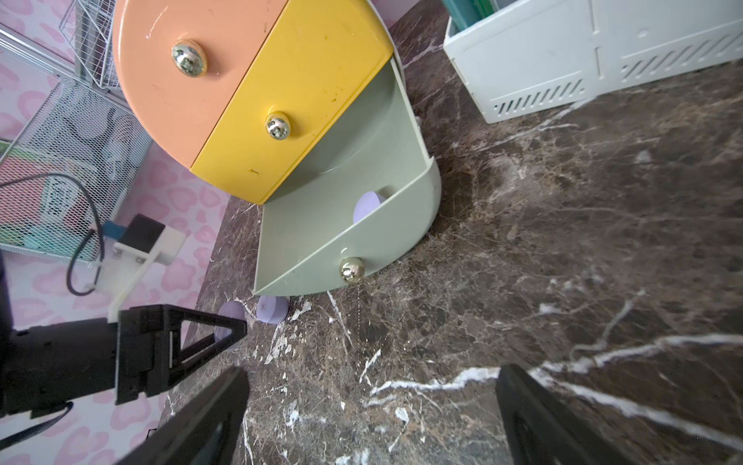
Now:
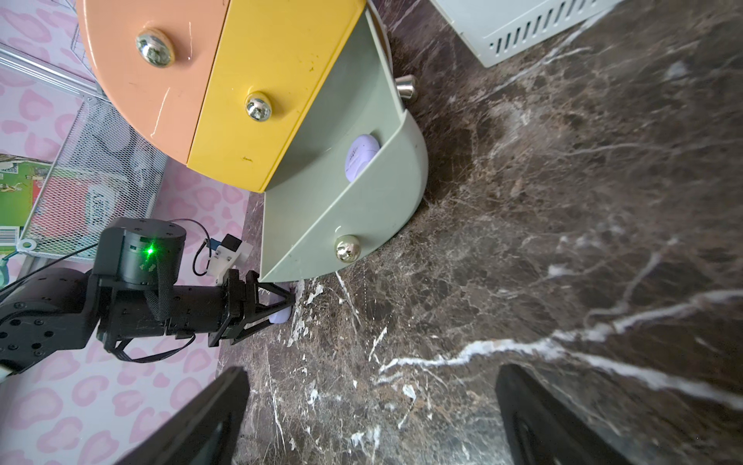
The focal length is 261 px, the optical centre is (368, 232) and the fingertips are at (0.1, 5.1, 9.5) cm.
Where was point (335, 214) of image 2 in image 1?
[347, 237]
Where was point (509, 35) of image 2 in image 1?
[512, 101]
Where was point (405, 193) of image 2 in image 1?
[415, 226]
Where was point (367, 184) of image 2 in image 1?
[384, 215]
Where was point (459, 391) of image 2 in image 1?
[454, 415]
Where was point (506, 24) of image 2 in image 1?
[511, 94]
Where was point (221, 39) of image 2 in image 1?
[254, 60]
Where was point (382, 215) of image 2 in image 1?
[389, 243]
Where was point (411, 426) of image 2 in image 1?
[402, 449]
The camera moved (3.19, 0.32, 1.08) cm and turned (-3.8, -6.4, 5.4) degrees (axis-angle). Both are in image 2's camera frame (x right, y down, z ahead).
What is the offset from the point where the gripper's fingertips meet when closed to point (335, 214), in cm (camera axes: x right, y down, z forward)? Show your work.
Same point in image 1: (347, 237)
Lens distortion: small
Corrected for the turn = (347, 237) rotated by (3.8, 6.4, -5.4) degrees = (376, 220)
Disparity in x = 376 - 335 = 41 px
Pixels from centre = 376 - 368 = 8 px
Depth = (focal length × move right - pixels from centre × move ahead) / disparity = (261 × 3.19 - 8 × 1.08) / 41 = (832.59 - 8.64) / 41 = 823.95 / 41 = 20.1 cm
Right of the camera = (x - centre x) × depth / focal length = (335 - 368) × 20.1 / 261 = -2.5 cm
Down from the camera = (y - centre y) × depth / focal length = (214 - 232) × 20.1 / 261 = -1.4 cm
From the fingertips = (right, down, depth) - fingertips = (-2.5, -1.4, 20.1) - (0.1, 5.1, 9.5) = (-2.6, -6.5, 10.6) cm
Between the fingers? no
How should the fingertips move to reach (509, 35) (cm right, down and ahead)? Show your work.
Same point in image 1: (512, 101)
Lens distortion: small
Corrected for the turn = (512, 101) rotated by (3.8, 6.4, -5.4) degrees = (544, 52)
Disparity in x = 544 - 509 = 35 px
Pixels from centre = 544 - 368 = 176 px
Depth = (focal length × move right - pixels from centre × move ahead) / disparity = (261 × 3.19 - 176 × 1.08) / 35 = (832.59 - 190.08) / 35 = 642.51 / 35 = 18.4 cm
Right of the camera ≈ 10.0 cm
Down from the camera ≈ -13.1 cm
From the fingertips = (right, down, depth) - fingertips = (10.0, -13.1, 18.4) - (0.1, 5.1, 9.5) = (9.9, -18.2, 8.9) cm
Between the fingers? no
